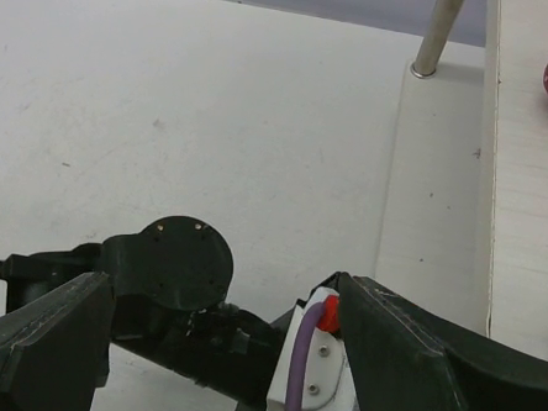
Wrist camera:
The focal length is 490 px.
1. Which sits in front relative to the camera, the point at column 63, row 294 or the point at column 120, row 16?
the point at column 63, row 294
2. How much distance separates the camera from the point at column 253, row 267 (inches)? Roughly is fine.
21 in
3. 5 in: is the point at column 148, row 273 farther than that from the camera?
yes
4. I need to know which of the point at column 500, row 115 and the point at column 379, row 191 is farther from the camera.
the point at column 379, row 191
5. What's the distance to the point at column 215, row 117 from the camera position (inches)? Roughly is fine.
25 in
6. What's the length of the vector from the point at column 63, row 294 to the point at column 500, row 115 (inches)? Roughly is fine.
7 in
